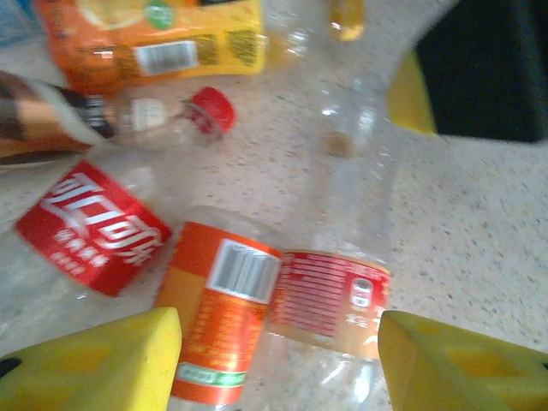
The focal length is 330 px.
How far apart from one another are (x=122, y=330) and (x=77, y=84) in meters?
0.176

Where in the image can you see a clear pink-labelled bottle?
(330, 300)

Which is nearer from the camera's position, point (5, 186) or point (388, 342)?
point (388, 342)

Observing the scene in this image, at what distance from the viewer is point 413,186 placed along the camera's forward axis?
253 millimetres

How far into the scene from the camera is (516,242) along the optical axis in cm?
25.3

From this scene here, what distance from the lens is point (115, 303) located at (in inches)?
7.89

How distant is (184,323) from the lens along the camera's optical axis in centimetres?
14.9

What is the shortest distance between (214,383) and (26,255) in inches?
5.62

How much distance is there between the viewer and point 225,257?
6.14 inches

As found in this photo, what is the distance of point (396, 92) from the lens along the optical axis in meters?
0.141

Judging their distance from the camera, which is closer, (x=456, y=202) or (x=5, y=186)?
(x=5, y=186)

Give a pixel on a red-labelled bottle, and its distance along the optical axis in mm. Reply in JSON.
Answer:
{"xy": [94, 227], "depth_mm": 152}

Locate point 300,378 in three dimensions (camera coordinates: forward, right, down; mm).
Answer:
(205, 16, 108)

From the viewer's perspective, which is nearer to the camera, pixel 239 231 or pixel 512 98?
pixel 512 98

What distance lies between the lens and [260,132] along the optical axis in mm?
245

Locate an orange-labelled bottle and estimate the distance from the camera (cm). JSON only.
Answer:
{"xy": [223, 316], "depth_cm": 15.2}

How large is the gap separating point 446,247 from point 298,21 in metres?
0.191

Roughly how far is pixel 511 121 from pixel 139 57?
0.622 ft

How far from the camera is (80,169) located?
16.1 cm

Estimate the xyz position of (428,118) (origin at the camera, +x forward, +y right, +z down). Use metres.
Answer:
(0.126, 0.059, -0.033)
